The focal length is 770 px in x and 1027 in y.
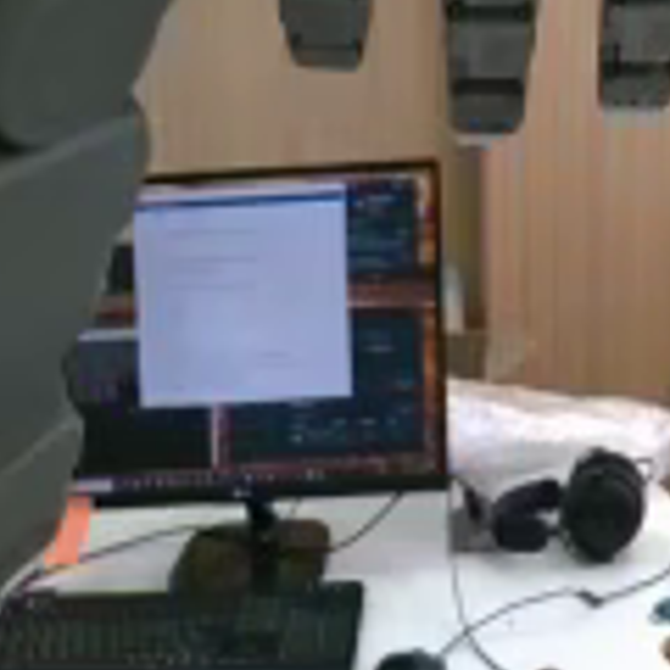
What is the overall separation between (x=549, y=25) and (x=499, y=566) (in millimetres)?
1828

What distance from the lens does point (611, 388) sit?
258.2 centimetres

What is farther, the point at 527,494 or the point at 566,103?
the point at 566,103

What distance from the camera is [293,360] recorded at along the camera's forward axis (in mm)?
1004

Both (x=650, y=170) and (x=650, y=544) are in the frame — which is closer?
(x=650, y=544)

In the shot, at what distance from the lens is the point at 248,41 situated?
2.613 metres

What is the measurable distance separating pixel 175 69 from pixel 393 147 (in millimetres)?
735

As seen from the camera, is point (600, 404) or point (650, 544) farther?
point (600, 404)

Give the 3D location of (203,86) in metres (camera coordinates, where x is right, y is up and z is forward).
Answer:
(-0.421, 0.613, 2.626)

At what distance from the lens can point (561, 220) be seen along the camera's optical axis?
8.221 feet

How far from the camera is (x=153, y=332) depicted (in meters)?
1.027

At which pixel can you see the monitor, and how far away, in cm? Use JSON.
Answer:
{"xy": [242, 332], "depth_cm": 101.2}

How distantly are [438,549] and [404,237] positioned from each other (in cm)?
32.5

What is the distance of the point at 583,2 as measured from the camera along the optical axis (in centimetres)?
244.2

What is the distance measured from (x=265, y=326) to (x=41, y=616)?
372 mm

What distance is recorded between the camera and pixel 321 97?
263.4cm

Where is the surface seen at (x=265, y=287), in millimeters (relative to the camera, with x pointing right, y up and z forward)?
(-86, 45, 1008)

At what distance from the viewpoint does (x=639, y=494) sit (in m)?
0.946
